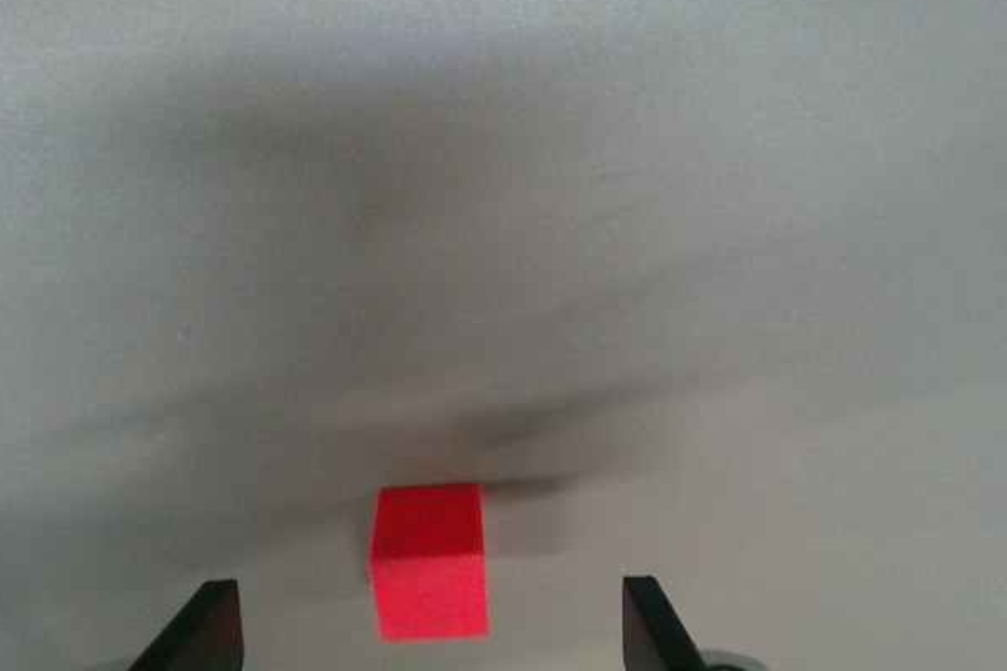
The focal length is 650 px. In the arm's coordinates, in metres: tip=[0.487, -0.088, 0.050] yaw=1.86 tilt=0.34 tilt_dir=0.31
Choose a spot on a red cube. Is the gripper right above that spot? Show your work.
Red cube: at (429, 559)
Spot straight below the gripper: (439, 454)
Gap right in the picture ~ -0.003 m
Gap up in the picture ~ -0.016 m
Picture right, in the arm's axes = (cos(yaw), sin(yaw)) = (cos(1.86), sin(1.86)) = (-0.285, 0.958)
Picture up, in the arm's axes = (-sin(yaw), cos(yaw)) = (-0.958, -0.285)
Move = gap right * picture right + gap up * picture up = -0.003 * (-0.285, 0.958) + (-0.016) * (-0.958, -0.285) = (0.016, 0.002) m
Goal = tip + move = (0.487, -0.088) + (0.016, 0.002) = (0.503, -0.086) m
Distance to move = sqrt(0.016**2 + 0.002**2) = 0.016 m
Lined up (within 0.02 m)? 0.016 < 0.02, so yes
